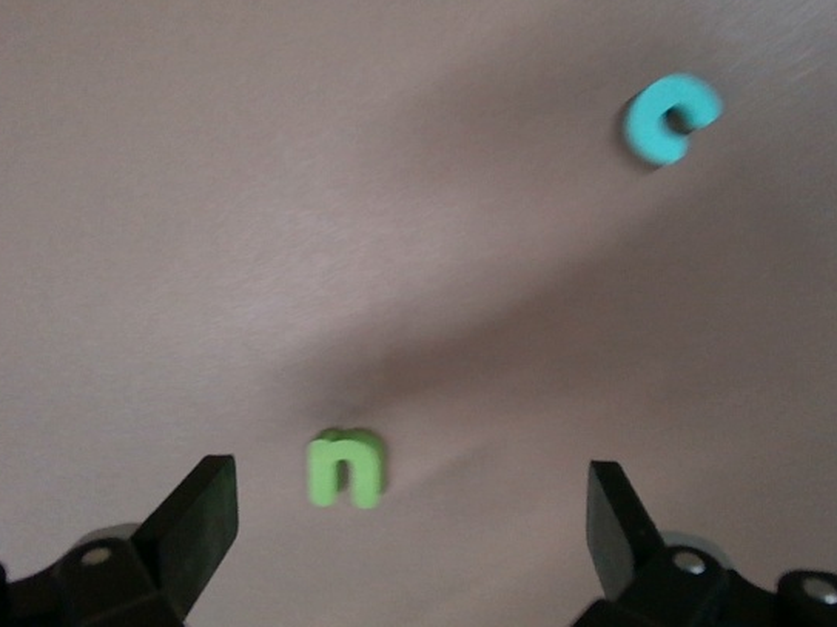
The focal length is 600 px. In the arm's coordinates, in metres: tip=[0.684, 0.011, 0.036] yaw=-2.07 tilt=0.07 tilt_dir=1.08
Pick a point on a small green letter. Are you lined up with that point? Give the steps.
Small green letter: pixel (344, 456)
Spot straight below the gripper: (427, 437)
Error right in the picture ≈ -0.028 m
Error up in the picture ≈ -0.004 m
Picture right, in the arm's axes = (cos(yaw), sin(yaw)) = (cos(-2.07), sin(-2.07)) = (-0.479, -0.878)
Picture up, in the arm's axes = (-sin(yaw), cos(yaw)) = (0.878, -0.479)
Move = error right * picture right + error up * picture up = -0.028 * (-0.479, -0.878) + (-0.004) * (0.878, -0.479) = (0.010, 0.027) m
Target = tip + move = (0.684, 0.011) + (0.010, 0.027) = (0.694, 0.038) m
Length of the move = sqrt(0.010^2 + 0.027^2) = 0.029 m
Lined up (within 0.02 m)? 0.029 >= 0.02, so no
